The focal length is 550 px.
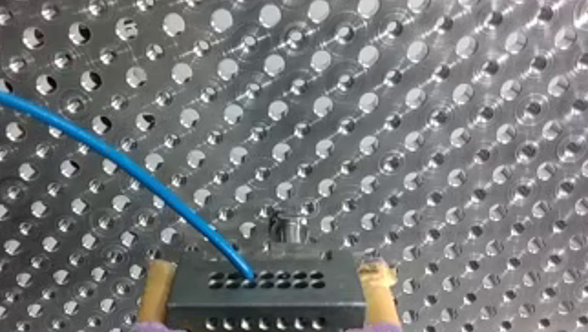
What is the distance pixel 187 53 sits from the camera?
23.6cm

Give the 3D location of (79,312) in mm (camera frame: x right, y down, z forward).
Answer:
(-116, 79, 287)

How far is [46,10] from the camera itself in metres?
0.228

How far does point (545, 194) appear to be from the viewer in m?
0.270

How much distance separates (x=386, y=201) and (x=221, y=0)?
0.398ft

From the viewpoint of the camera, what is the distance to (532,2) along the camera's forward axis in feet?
0.765

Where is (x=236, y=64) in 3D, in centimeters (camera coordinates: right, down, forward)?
(-2.5, -4.4, 24.0)

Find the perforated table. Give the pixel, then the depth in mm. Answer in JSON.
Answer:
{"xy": [464, 104], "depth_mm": 250}

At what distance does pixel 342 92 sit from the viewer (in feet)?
0.805

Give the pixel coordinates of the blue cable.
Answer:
(57,117)

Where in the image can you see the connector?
(265,303)

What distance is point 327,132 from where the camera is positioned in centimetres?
25.2

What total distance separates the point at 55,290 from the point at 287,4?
188 millimetres

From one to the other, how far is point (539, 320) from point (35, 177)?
27.0 centimetres

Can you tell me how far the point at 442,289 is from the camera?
0.954ft

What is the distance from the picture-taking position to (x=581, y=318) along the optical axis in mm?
301

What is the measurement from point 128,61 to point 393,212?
0.466 ft
